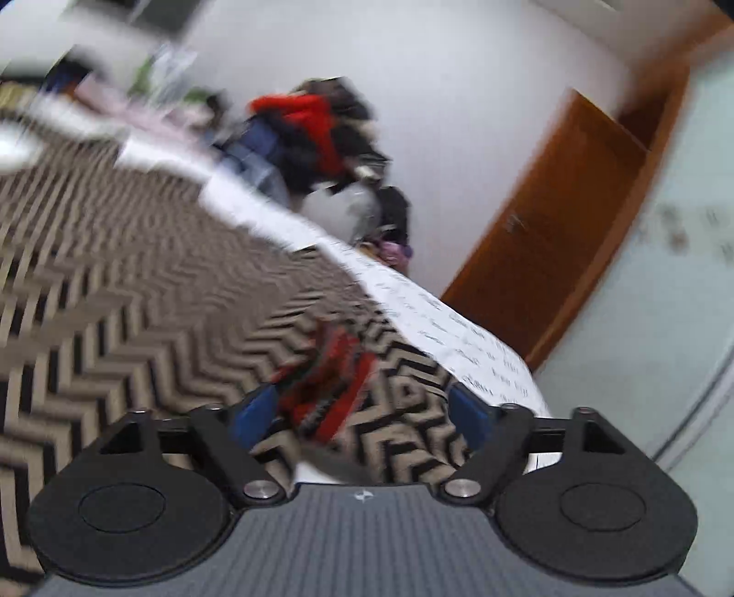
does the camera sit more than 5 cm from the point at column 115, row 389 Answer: Yes.
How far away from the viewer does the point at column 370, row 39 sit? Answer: 195 cm.
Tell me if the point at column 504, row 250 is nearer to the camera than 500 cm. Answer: Yes.
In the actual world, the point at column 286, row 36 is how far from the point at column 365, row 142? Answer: 132 cm.
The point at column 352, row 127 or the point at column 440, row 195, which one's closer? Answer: The point at column 352, row 127.
